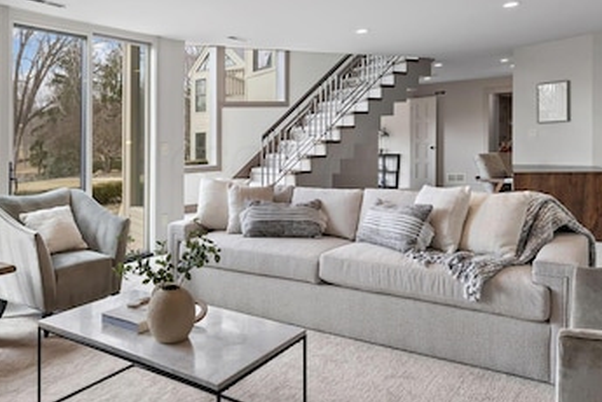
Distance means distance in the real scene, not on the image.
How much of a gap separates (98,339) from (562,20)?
213 inches

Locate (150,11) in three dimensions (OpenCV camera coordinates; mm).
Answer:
(-1298, -1637, 4634)

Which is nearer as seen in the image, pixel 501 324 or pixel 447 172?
pixel 501 324

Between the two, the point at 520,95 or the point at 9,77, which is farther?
the point at 520,95

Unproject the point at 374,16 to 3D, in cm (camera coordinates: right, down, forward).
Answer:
(69, -174, 513)

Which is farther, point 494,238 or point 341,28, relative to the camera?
point 341,28

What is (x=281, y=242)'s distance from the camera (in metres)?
3.90

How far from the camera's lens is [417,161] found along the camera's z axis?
38.2 feet

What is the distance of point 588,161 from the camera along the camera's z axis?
7.19 m

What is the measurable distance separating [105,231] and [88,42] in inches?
83.2

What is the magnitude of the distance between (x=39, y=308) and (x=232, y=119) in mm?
6465

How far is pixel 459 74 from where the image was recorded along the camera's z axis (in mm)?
10290

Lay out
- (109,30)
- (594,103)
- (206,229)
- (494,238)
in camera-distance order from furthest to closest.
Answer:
(594,103)
(109,30)
(206,229)
(494,238)

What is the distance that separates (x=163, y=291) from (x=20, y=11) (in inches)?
134

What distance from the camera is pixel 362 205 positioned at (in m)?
4.09

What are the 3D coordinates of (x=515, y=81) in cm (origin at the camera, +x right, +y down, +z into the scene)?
(302, -170, 785)

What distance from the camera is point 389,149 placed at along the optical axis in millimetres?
12012

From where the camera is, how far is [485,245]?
338 cm

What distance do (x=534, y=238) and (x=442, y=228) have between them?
21.1 inches

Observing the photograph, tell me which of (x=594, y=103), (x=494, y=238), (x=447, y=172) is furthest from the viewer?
(x=447, y=172)

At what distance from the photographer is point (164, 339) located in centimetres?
233

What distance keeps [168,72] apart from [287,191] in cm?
242

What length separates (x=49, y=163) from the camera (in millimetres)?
4890
